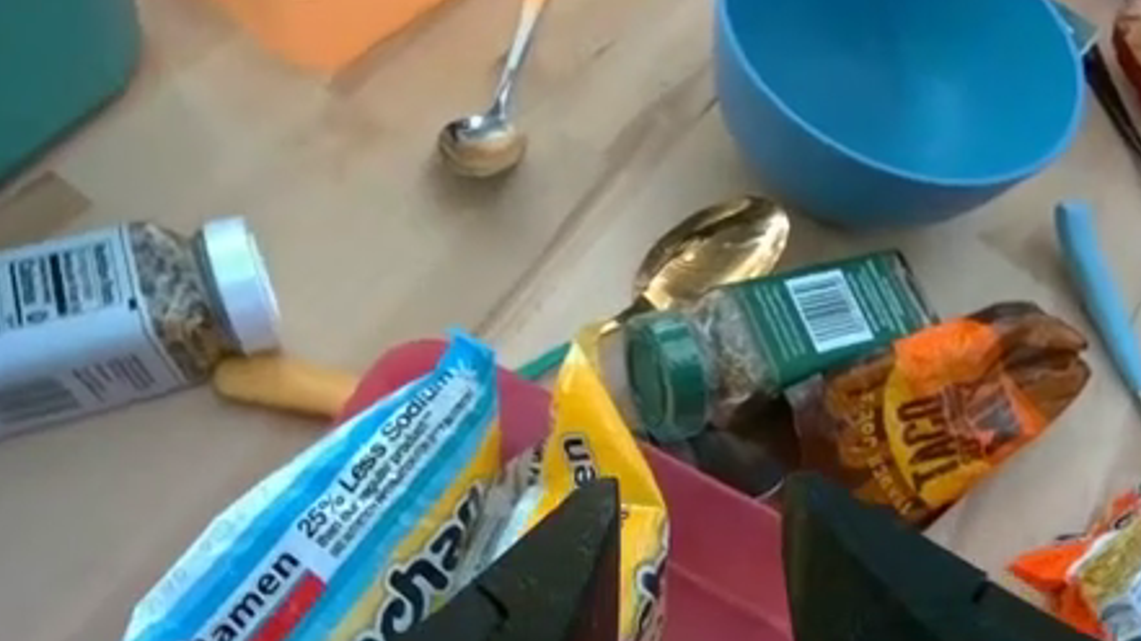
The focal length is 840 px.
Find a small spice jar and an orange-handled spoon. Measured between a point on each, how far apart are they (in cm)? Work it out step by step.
Small spice jar: at (19, 339), depth ≈ 23.7 cm
Orange-handled spoon: at (479, 143), depth ≈ 32.9 cm
Gap in the image plane ≈ 14.1 cm
Depth gap = 32.9 - 23.7 = 9.2 cm
Distance = √(gap in the image plane² + depth gap²) = √(14.1² + 9.2²) = 16.8 cm
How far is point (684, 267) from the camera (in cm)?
31.4
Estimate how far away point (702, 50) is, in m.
0.396
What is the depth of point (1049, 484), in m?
0.327
